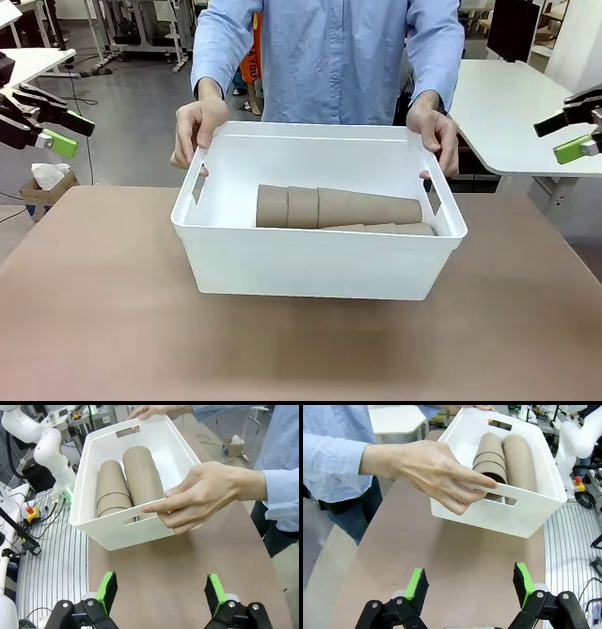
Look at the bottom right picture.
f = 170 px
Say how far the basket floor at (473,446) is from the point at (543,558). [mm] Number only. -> 422
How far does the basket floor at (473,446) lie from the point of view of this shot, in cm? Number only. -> 49.9
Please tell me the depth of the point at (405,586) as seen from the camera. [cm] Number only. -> 43.4
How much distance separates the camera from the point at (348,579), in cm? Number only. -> 43.2
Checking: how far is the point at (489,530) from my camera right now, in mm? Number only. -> 539
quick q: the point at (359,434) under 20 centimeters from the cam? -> no
